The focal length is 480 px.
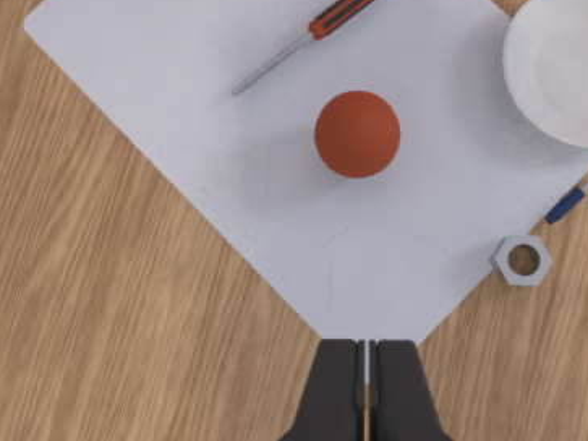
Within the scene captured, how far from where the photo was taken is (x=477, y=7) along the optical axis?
0.407 m

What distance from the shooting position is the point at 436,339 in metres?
0.372

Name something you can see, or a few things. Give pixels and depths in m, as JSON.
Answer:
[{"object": "nut", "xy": [535, 255], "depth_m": 0.358}, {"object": "plug", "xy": [567, 203], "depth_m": 0.362}, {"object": "ball", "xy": [357, 133], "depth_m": 0.339}, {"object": "screwdriver", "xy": [323, 25], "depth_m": 0.407}]

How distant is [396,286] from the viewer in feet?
1.256

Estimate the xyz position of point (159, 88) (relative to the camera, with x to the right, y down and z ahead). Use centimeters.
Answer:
(-11.3, -11.4, 43.9)

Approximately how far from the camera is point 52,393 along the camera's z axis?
413 mm

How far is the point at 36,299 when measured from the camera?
427 mm

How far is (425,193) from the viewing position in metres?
0.390

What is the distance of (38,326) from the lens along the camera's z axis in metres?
0.423

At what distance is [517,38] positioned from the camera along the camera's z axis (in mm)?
380

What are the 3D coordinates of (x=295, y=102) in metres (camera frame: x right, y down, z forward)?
(0.004, -0.100, 0.418)
